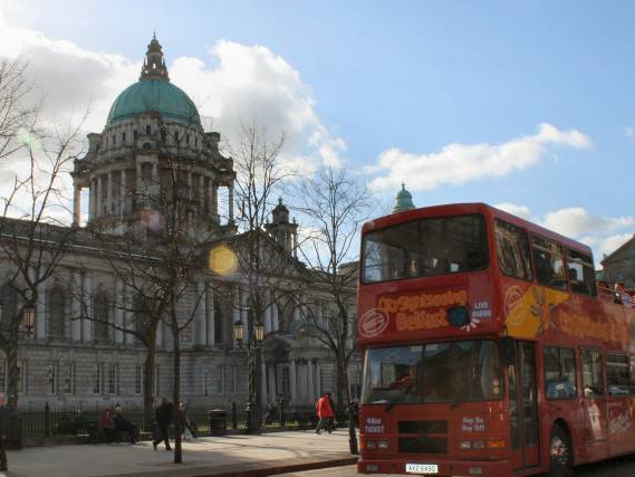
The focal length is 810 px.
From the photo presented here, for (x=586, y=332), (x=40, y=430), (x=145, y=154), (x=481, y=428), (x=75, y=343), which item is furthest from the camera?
(x=145, y=154)

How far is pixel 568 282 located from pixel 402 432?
17.3 ft

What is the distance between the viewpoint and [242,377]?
7017 centimetres

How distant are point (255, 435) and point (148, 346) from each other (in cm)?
541

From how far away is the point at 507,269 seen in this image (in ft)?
44.9

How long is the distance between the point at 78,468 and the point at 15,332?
8.09 meters

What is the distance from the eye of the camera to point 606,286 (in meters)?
18.8

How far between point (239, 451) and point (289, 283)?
1622 inches

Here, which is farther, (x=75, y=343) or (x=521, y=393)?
(x=75, y=343)

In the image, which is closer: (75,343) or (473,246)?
(473,246)

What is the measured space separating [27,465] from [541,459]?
11.8 metres

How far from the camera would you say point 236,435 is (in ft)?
104

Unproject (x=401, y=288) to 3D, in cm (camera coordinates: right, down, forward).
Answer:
(142, 85, 1387)

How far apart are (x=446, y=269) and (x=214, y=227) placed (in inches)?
727

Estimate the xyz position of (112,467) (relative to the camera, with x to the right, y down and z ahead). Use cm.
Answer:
(-471, 525, 1850)

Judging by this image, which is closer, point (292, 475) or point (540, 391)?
point (540, 391)

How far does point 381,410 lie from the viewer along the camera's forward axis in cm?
1353

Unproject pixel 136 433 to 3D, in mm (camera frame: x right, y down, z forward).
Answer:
(-6177, 6676, 27569)

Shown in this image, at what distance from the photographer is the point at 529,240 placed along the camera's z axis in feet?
48.6

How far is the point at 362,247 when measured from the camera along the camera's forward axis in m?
14.7

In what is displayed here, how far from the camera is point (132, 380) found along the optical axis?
63.6 metres

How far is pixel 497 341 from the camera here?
12.9 meters

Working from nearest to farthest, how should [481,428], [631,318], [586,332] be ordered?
[481,428] < [586,332] < [631,318]
